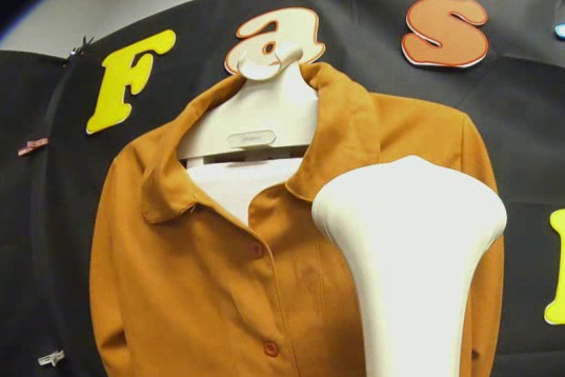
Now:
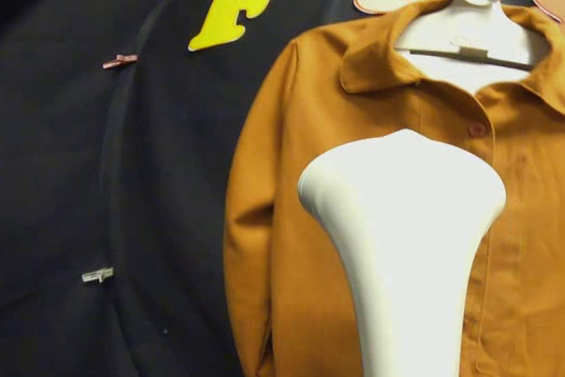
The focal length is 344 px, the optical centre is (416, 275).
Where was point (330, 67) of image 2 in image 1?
[137, 192]
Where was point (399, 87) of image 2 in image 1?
[180, 216]
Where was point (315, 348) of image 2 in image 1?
out of view
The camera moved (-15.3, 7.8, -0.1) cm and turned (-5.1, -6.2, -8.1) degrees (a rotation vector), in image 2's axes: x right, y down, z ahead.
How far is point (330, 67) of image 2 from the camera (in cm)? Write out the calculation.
Match in image 1: (137, 192)
Lens distortion: too large to triangulate
Depth: about 27.4 cm
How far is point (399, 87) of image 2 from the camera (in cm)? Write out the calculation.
Match in image 1: (180, 216)
Lens distortion: too large to triangulate
Depth: about 26.4 cm
